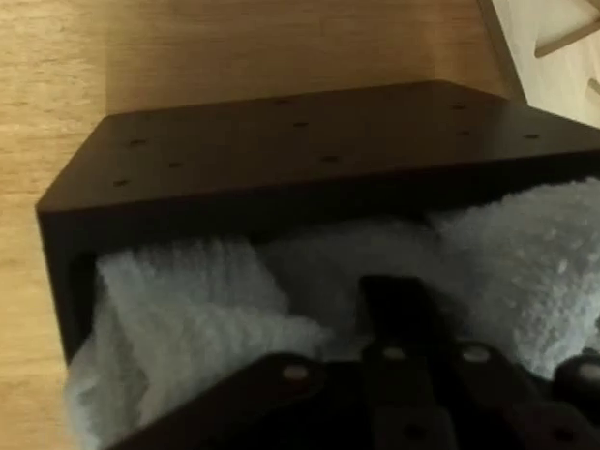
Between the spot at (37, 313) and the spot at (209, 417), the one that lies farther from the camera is the spot at (37, 313).
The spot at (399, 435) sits 10 cm from the camera.
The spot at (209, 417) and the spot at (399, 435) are 3 cm apart.
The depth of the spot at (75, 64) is 27 cm.
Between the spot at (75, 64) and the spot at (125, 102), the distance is 2 cm.
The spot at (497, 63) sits 29 cm from the camera.
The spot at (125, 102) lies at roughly 27 cm from the camera.
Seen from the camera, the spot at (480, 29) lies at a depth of 29 cm.
